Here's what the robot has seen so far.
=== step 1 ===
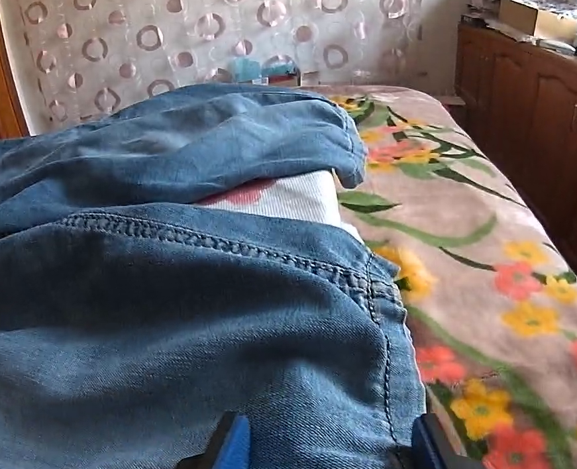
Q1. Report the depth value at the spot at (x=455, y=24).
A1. ~183.7 centimetres

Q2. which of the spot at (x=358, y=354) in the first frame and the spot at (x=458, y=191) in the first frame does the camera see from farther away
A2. the spot at (x=458, y=191) in the first frame

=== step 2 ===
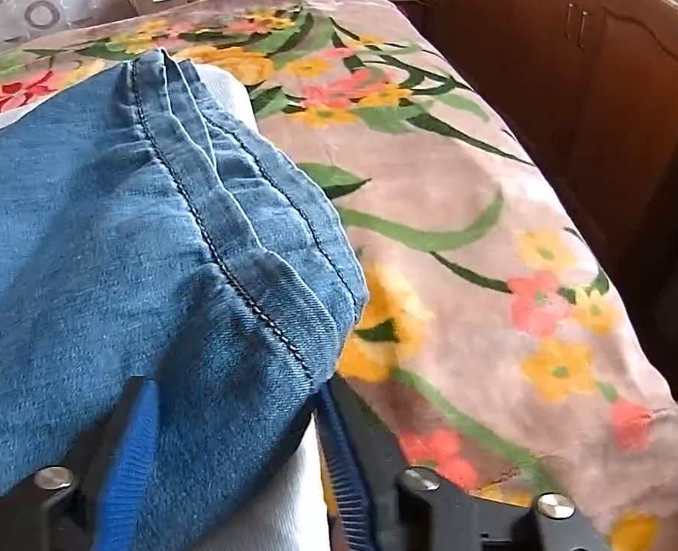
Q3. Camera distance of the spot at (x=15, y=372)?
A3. ~11.2 centimetres

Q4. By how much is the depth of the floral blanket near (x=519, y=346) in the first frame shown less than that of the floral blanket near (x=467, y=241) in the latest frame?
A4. 16.2 centimetres

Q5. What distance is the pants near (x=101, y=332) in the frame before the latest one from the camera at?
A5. ~14.0 centimetres

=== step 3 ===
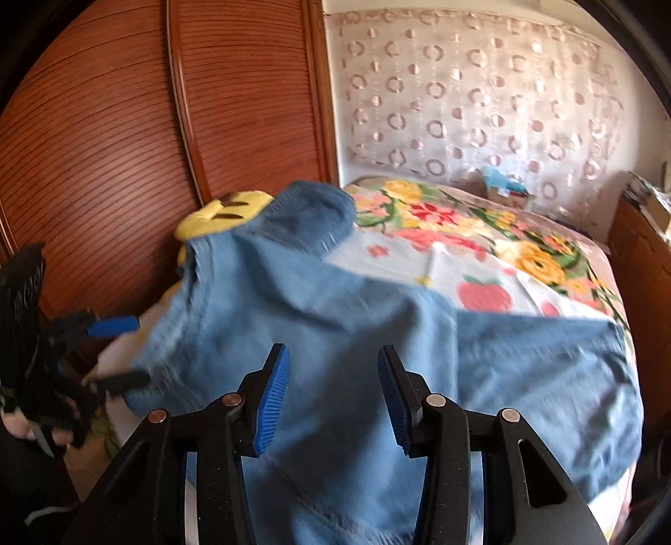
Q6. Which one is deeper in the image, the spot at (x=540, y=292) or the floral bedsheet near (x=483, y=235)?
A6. the floral bedsheet near (x=483, y=235)

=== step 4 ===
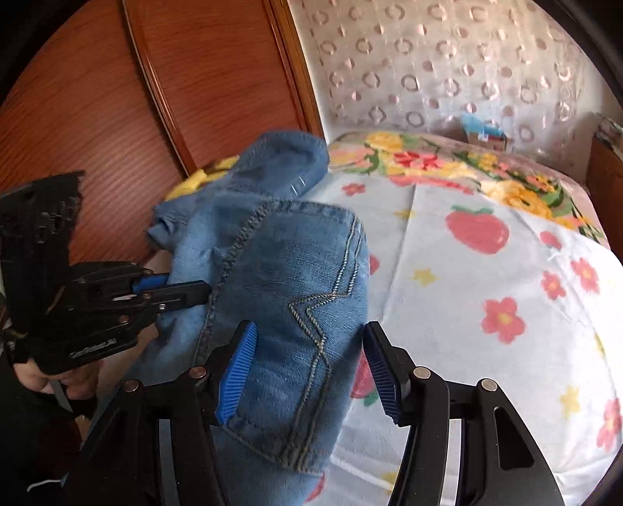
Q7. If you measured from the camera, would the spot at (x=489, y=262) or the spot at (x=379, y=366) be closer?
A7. the spot at (x=379, y=366)

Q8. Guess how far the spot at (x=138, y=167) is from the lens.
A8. ~59.3 centimetres

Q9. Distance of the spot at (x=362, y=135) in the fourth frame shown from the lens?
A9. ~122.2 centimetres

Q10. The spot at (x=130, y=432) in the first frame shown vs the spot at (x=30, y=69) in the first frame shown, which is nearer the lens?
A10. the spot at (x=130, y=432) in the first frame shown

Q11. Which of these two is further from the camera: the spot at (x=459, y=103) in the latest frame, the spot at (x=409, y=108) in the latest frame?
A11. the spot at (x=409, y=108) in the latest frame

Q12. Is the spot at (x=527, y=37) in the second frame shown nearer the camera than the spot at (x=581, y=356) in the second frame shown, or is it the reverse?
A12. the spot at (x=581, y=356) in the second frame shown

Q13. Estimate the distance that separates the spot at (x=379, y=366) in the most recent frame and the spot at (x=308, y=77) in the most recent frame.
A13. ~232.3 centimetres

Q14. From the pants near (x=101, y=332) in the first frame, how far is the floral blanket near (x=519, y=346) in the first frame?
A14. ~39.6 centimetres

